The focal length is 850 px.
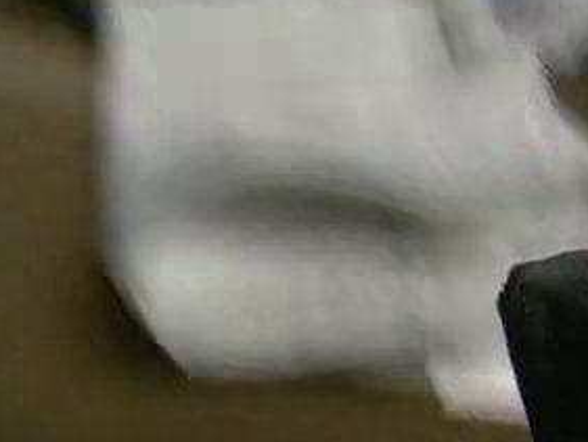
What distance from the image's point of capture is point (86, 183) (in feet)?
0.736

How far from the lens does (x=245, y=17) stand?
244 mm

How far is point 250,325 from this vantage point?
0.223m

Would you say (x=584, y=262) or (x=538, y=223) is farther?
(x=538, y=223)

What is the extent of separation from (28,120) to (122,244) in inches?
1.64

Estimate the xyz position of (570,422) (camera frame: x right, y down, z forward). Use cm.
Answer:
(2.8, 2.1, 9.4)

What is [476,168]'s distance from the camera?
23.6cm

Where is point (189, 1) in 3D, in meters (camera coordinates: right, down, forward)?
(-0.030, -0.061, 0.236)

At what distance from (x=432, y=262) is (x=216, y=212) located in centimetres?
6.0

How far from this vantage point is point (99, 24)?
0.736 ft

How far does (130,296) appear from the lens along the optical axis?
0.231m

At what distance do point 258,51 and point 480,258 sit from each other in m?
0.083

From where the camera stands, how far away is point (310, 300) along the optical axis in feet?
0.751

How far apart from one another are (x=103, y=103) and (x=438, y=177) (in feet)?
0.296

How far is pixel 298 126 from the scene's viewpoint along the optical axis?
23.3 cm

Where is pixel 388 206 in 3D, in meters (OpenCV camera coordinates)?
(0.023, -0.004, 0.228)

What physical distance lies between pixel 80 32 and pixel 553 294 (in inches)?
6.32

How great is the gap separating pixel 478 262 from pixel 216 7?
10.1 cm

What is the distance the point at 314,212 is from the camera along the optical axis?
8.78 inches
